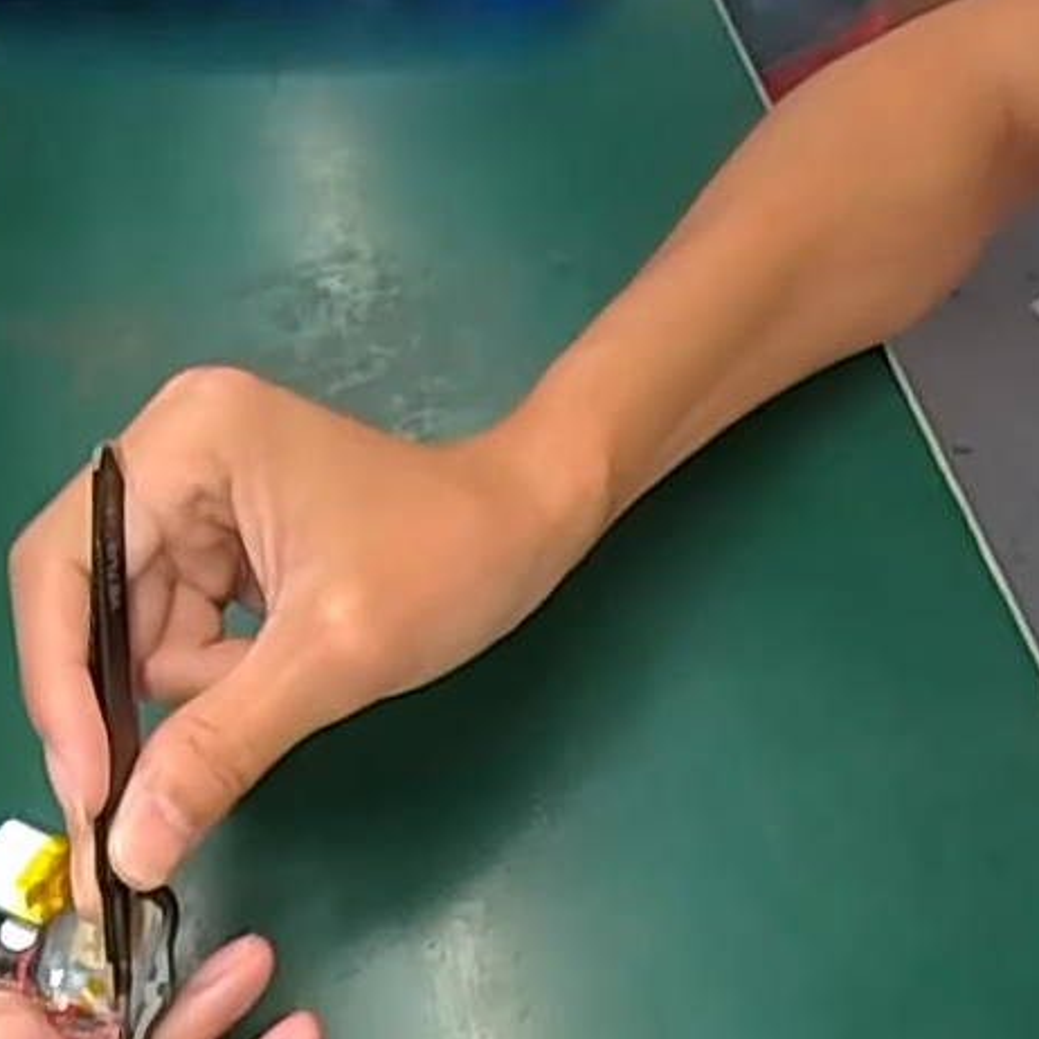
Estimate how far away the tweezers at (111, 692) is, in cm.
26.1
